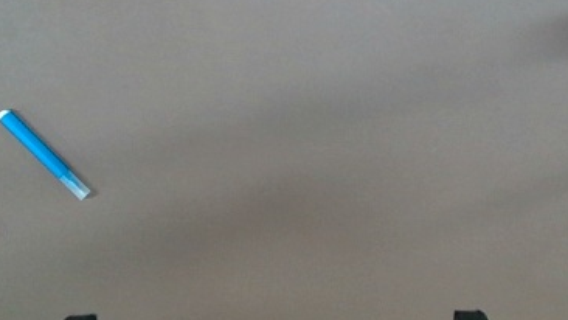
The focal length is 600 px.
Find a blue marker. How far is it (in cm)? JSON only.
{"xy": [11, 121], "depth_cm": 66.4}
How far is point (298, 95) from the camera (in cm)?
65.6
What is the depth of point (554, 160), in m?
0.656
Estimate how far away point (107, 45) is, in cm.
65.7
